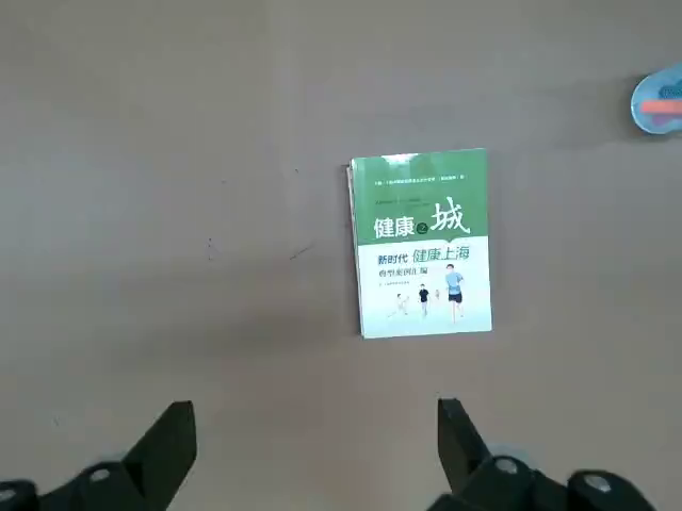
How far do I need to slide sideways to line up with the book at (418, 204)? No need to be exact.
Right: 11 centimetres
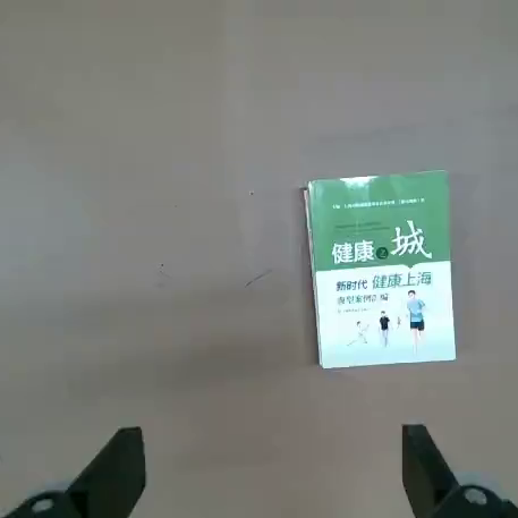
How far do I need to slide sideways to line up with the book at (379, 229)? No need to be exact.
Right: 10 centimetres
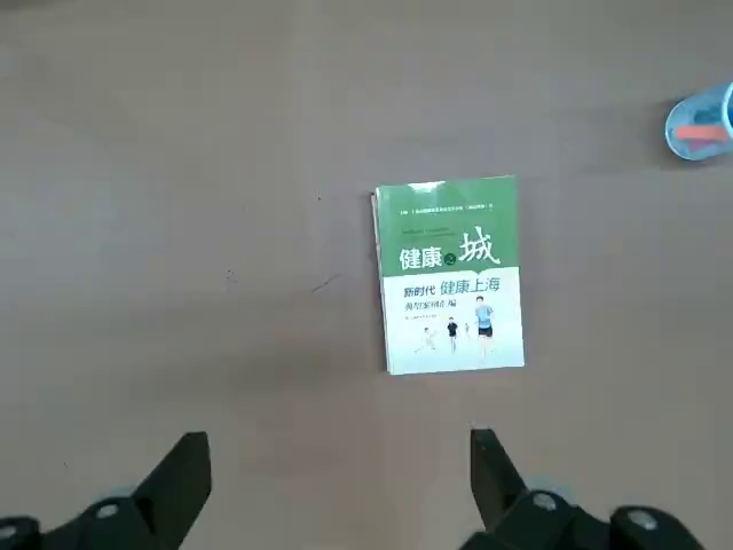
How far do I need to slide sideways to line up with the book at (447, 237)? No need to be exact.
Right: 11 centimetres
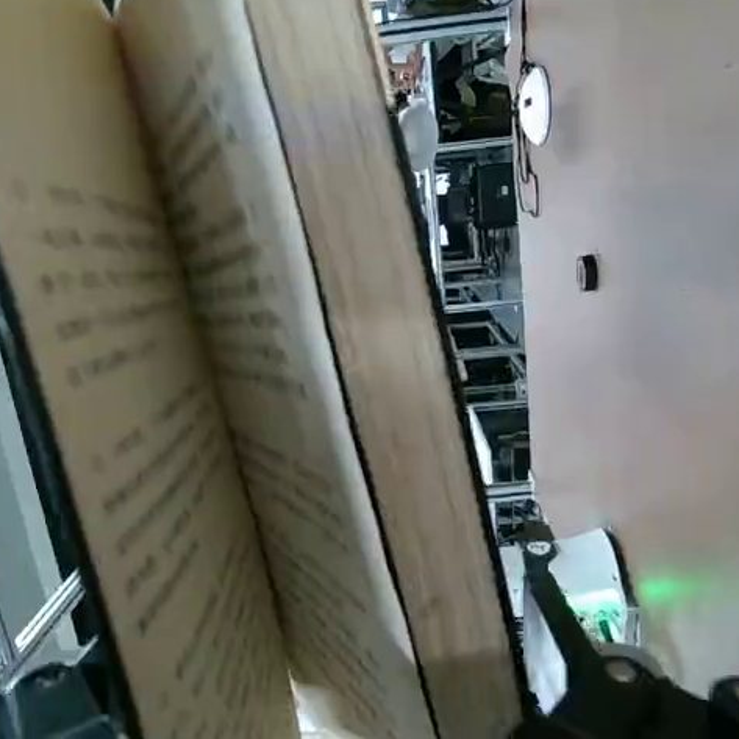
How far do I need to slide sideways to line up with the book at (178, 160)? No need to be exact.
Left: 4 centimetres
